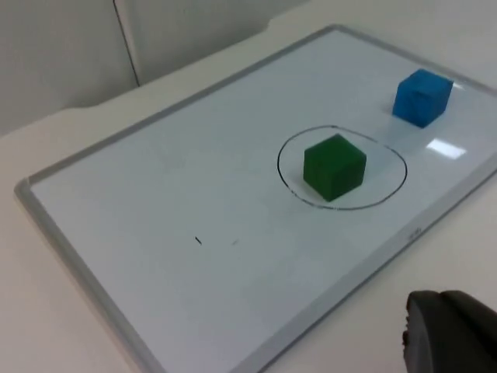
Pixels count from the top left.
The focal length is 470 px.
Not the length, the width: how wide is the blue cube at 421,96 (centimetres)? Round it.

7 cm.

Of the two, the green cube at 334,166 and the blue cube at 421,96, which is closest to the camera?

The green cube.

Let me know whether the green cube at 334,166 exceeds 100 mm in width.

No.

